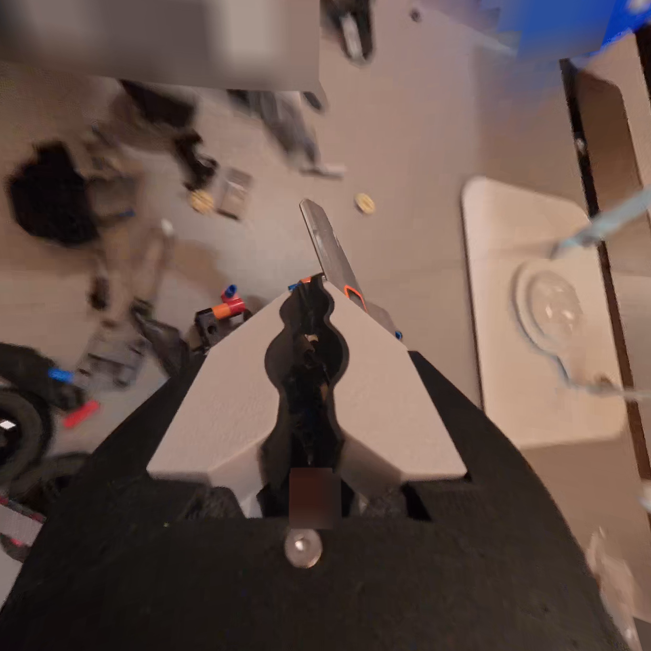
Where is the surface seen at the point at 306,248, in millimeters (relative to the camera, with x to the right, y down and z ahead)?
(-15, -52, 218)

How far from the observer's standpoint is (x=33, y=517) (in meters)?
0.125

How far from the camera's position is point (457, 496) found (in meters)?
0.062

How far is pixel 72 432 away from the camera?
150 mm

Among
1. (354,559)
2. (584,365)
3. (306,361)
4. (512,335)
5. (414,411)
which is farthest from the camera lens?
(584,365)

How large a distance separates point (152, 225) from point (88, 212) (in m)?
0.033

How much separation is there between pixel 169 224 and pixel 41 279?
70 mm

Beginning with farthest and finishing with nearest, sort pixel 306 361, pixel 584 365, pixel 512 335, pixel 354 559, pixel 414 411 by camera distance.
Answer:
pixel 584 365
pixel 512 335
pixel 306 361
pixel 414 411
pixel 354 559

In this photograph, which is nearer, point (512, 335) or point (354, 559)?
point (354, 559)

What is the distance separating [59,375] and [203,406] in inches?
4.66

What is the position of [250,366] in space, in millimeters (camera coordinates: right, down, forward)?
(-21, 11, 88)

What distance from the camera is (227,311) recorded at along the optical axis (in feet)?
0.566

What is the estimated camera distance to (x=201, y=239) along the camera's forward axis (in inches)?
7.56

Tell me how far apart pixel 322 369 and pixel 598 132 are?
0.464 metres

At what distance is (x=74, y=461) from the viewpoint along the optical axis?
13.8 centimetres

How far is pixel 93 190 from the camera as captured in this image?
163 millimetres

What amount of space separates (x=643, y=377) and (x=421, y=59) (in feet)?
1.189

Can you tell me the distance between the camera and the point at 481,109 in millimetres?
315

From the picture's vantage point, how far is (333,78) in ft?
0.833

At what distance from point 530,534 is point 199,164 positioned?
0.220 m

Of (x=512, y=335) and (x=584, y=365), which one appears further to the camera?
(x=584, y=365)

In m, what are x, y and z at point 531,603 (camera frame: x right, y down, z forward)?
(0.027, 0.038, 0.046)

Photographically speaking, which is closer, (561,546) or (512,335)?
(561,546)
